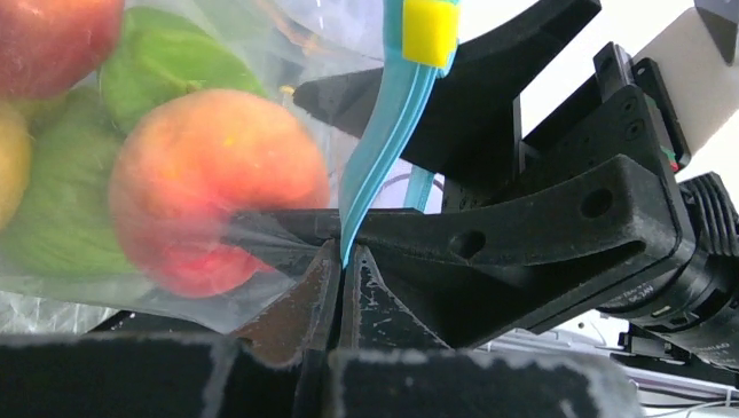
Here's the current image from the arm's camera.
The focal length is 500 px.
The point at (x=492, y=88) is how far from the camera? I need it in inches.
7.5 inches.
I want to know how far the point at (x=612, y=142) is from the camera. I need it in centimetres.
Approximately 13.8 centimetres.
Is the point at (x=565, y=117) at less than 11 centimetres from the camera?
No.
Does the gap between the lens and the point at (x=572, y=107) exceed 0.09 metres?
Yes.
